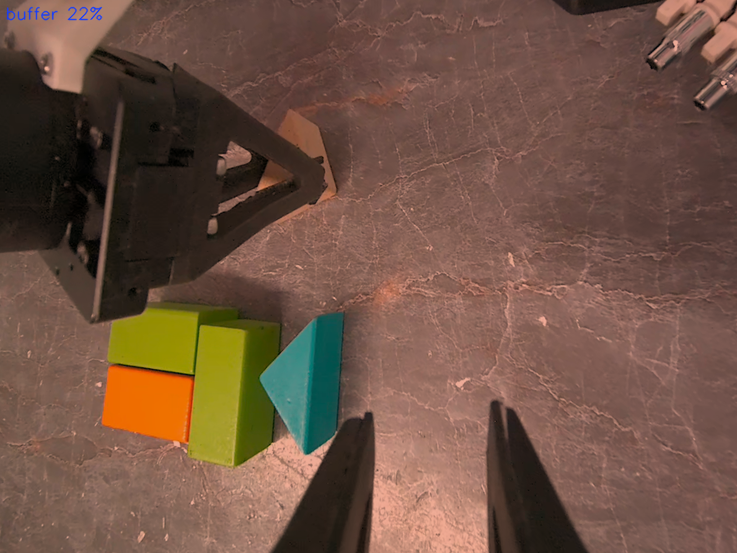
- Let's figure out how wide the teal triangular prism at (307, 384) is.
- 3.9 cm
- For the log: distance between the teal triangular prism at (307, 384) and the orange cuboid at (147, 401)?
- 9.8 cm
